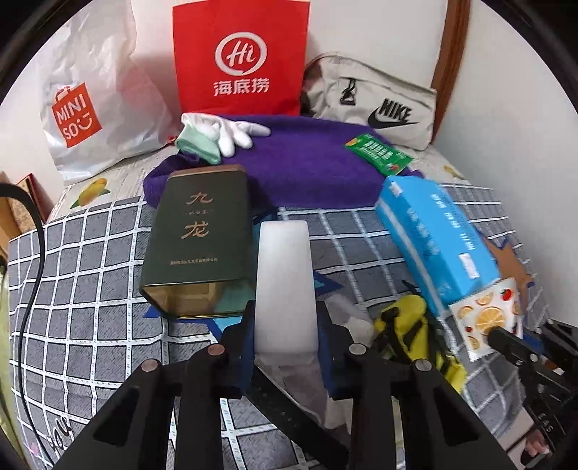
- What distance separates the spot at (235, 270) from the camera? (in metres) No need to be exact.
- 0.13 metres.
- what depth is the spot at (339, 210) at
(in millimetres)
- 254 millimetres.
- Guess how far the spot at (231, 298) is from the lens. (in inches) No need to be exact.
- 6 inches.
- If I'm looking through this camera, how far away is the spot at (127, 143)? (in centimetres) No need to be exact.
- 26 centimetres.
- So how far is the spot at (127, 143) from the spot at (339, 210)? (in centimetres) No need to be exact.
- 34 centimetres.
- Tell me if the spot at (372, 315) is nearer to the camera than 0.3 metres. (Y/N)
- Y.
